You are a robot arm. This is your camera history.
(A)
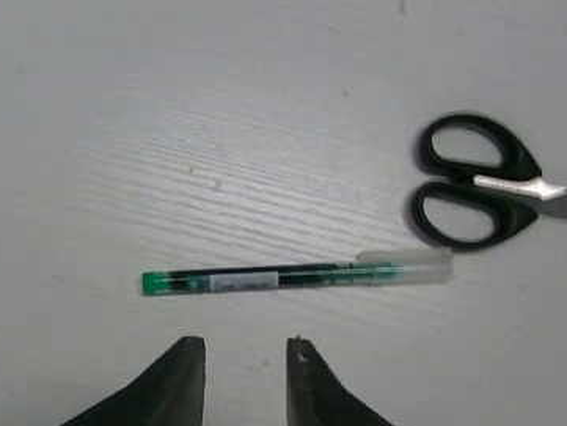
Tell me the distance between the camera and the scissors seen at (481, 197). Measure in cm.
29.4 centimeters
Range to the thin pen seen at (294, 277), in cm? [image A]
27.2 centimeters
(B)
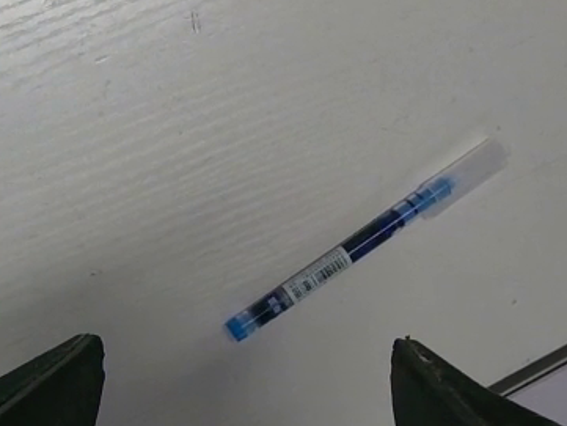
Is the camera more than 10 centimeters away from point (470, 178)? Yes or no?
Yes
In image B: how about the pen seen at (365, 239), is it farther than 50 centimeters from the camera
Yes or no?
No
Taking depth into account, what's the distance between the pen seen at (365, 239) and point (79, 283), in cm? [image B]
11.7 centimeters
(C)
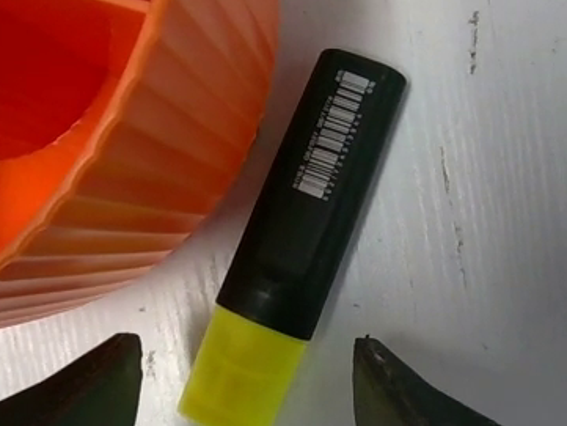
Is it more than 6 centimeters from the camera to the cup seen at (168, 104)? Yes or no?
Yes
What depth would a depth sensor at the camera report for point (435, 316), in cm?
16.6 centimeters
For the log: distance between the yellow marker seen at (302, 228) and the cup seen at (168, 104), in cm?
6.7 centimeters
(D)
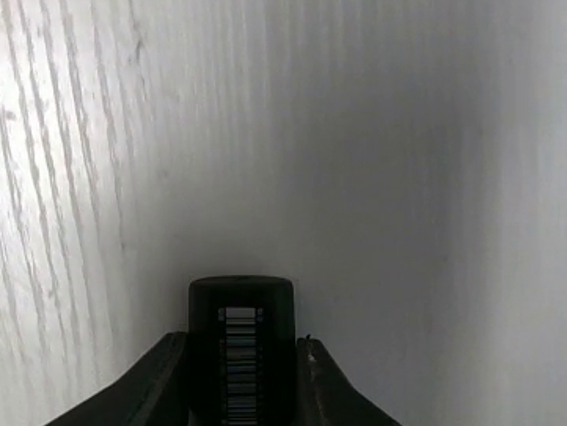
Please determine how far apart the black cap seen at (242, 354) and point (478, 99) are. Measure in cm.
8.1 centimeters
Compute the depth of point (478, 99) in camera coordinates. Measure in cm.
14.9 centimeters
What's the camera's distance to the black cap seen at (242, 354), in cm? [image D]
13.5 centimeters
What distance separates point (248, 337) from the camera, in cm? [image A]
26.9 centimeters
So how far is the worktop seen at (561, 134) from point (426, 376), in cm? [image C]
7.2 centimeters
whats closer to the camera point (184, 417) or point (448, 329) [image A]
Point (184, 417)
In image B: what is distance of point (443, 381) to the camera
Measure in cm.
11.0 centimeters
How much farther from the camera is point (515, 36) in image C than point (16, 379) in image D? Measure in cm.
2.3 centimeters
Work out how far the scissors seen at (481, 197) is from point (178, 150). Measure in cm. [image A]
14.2 centimeters
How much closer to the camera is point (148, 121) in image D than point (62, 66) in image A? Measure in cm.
13.6 centimeters
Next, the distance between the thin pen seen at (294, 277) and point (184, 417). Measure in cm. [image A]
15.8 centimeters
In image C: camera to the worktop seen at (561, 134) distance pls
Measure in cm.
16.4 centimeters
